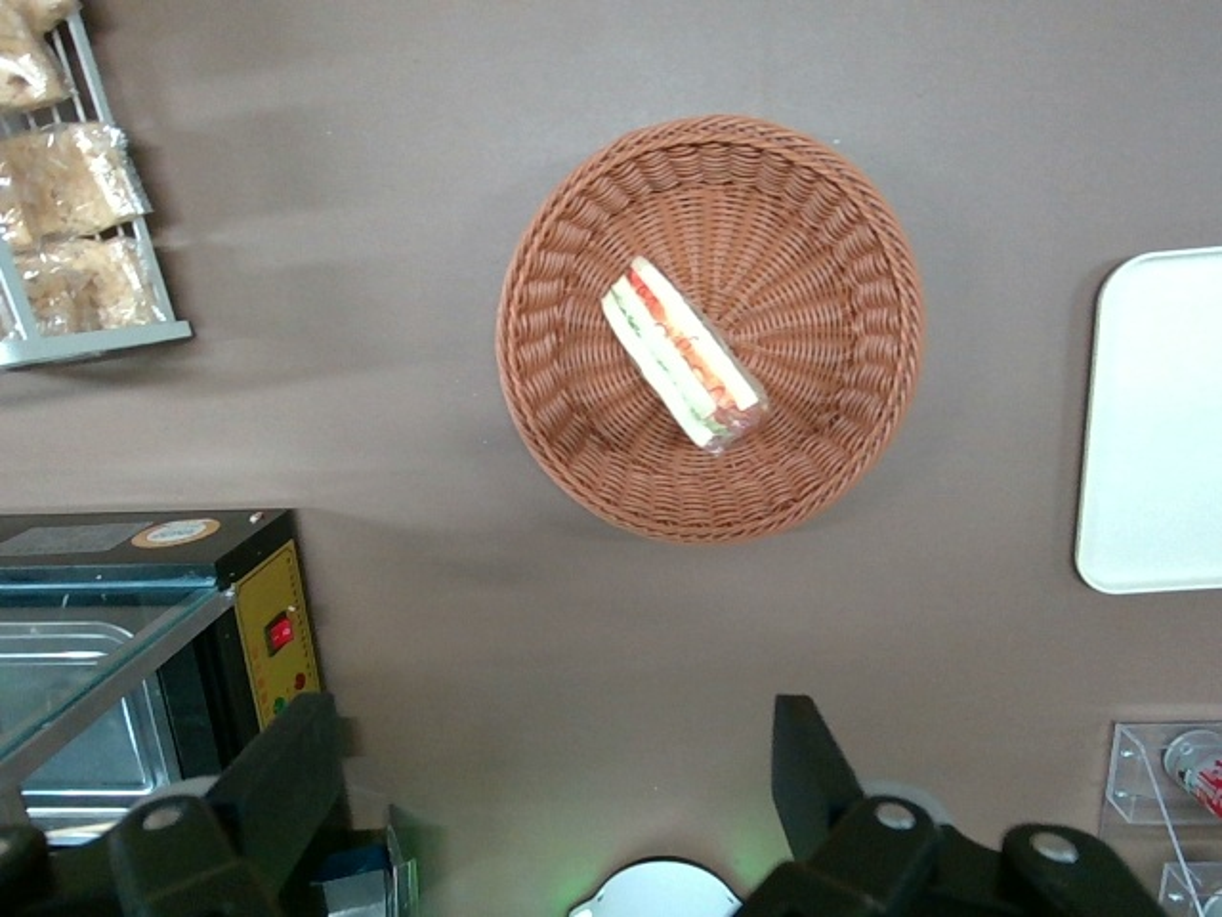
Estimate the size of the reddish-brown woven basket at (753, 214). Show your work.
Actual size ≈ 29.1 cm
Edge pixels: (709, 117), (709, 541)
Size in pixels = 541 − 117 = 424 px
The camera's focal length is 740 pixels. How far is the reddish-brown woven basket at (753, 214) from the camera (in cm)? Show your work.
Distance from the camera = focal length × actual size / size in pixels = 740 × 29.1 / 424 = 50.8 cm
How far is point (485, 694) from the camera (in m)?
0.665
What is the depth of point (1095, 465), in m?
0.574
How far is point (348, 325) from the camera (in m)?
0.579
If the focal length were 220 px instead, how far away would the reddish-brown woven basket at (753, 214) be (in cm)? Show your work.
Distance from the camera = focal length × actual size / size in pixels = 220 × 29.1 / 424 = 15.1 cm
